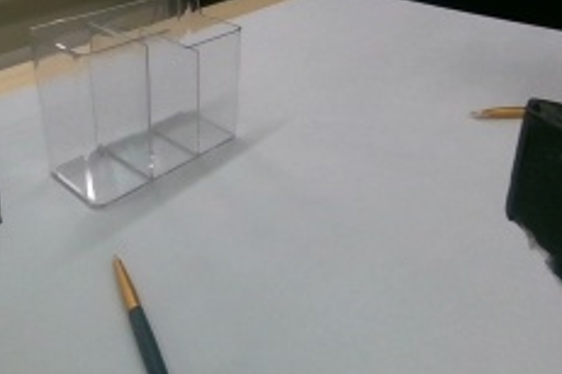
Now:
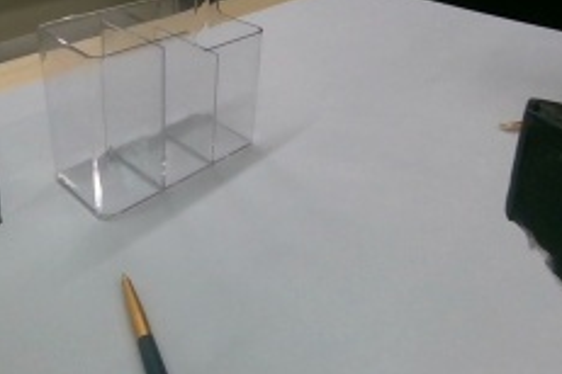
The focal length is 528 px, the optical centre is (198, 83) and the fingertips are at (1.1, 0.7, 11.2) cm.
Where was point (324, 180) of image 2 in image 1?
[306, 169]
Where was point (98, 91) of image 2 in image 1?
[88, 91]
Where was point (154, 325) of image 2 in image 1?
[144, 300]
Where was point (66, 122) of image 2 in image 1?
[59, 122]
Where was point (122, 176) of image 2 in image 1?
[113, 169]
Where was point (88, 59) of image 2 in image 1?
[77, 59]
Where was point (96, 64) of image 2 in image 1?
[85, 65]
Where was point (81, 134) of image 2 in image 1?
[73, 133]
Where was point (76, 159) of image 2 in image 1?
[69, 156]
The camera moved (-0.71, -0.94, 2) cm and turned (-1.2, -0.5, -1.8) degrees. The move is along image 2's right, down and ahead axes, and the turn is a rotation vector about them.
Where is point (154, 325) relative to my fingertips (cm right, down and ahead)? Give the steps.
In image 1: (144, 300)
Lens distortion: small
With the camera's turn undone = (144, 300) rotated by (1.2, 0.5, 1.8) degrees = (143, 285)
Shift in y = 285 - 325 = -40 px
Pixels from centre = 285 - 83 = 202 px
Depth = (focal length · move down - pixels from centre · move ahead) / shift = (528 · (-0.94) - 202 · 2) / (-40) = (-496.32 - 404) / (-40) = -900.32 / (-40) = 22.5 cm
Right of the camera = (x - centre x) · depth / focal length = (154 - 198) · 22.5 / 528 = -1.9 cm
Down from the camera = (y - centre y) · depth / focal length = (325 - 83) · 22.5 / 528 = 10.3 cm
From the fingertips = (right, down, depth) - fingertips = (-1.9, 10.3, 22.5) - (1.1, 0.7, 11.2) = (-3.0, 9.6, 11.3) cm
Is that point where the fingertips would close? no
